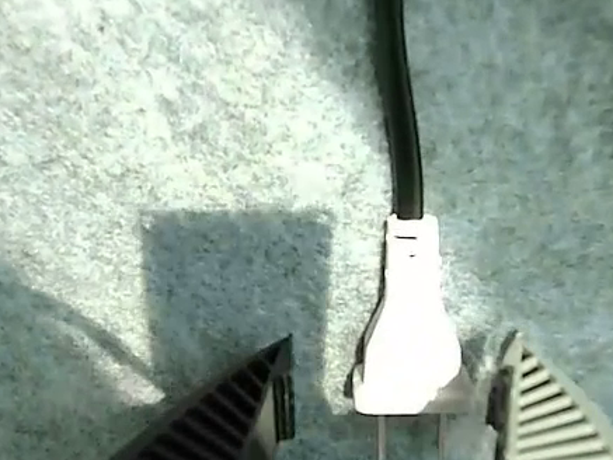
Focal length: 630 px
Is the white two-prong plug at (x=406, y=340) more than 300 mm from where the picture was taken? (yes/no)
No

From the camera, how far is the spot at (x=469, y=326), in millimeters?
Estimated at 130 mm.

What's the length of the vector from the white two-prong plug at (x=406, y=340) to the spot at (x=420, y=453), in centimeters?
It comes to 3.5 cm.

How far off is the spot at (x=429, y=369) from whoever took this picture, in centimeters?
The camera is 12.9 cm from the spot at (x=429, y=369).

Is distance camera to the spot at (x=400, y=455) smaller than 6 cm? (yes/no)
No

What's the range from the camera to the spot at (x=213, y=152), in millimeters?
120 mm or so.

